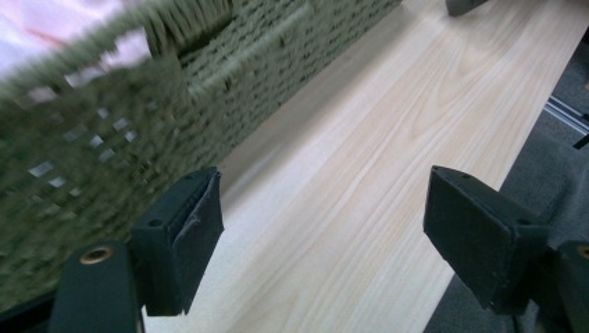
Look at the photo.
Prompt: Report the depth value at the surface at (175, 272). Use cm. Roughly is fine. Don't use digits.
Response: seven centimetres

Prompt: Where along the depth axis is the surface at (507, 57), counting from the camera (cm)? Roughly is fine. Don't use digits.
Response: twenty-seven centimetres

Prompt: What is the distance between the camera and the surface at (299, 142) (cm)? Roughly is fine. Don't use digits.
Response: twenty-one centimetres

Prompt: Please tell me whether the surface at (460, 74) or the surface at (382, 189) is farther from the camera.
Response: the surface at (460, 74)

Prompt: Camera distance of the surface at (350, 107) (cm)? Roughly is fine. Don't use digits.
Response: twenty-two centimetres

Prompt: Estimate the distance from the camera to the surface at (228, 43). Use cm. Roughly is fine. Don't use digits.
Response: twenty-two centimetres

